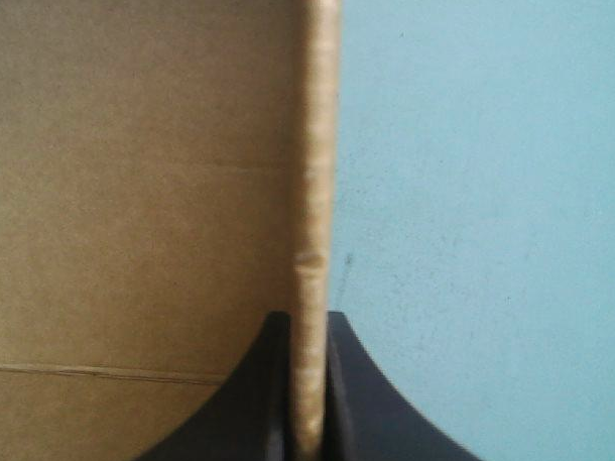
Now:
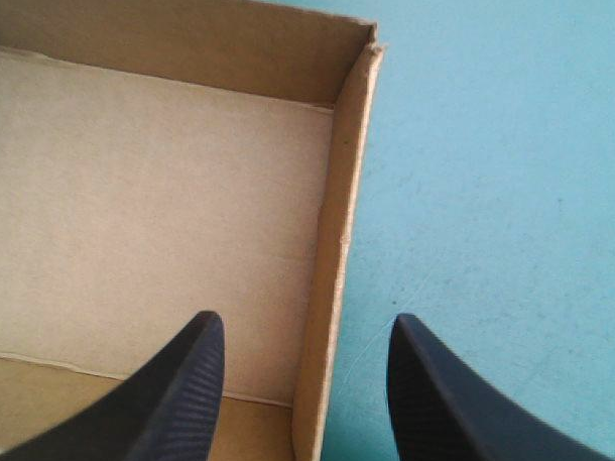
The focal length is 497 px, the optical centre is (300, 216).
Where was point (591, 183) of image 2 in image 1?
[355, 81]
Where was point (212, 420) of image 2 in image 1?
on the gripper
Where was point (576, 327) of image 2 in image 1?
[358, 175]
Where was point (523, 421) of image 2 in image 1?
on the gripper
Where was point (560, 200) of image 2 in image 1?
[336, 94]
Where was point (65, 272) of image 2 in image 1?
out of view
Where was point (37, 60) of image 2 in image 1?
out of view
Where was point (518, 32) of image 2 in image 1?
out of view
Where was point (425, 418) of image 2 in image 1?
on the gripper
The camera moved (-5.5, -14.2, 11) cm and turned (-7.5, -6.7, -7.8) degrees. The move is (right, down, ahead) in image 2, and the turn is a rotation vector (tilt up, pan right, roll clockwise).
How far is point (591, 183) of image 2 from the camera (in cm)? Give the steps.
Same point in image 1: (355, 81)
Lens distortion: small
With the camera's turn undone = (355, 81) rotated by (7.5, 6.7, 7.8) degrees = (443, 18)
Parallax in y = 18 - 183 = -165 px
Pixels from centre = 18 - 216 = -198 px
Depth = (focal length * move down - pixels from centre * move ahead) / parallax = (497 * (-14.2) - (-198) * 11) / (-165) = (-7057.4 - (-2178)) / (-165) = -4879.4 / (-165) = 29.6 cm
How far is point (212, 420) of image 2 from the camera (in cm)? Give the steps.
Same point in image 1: it moves with the camera, so can't triangulate
Depth: about 10.8 cm
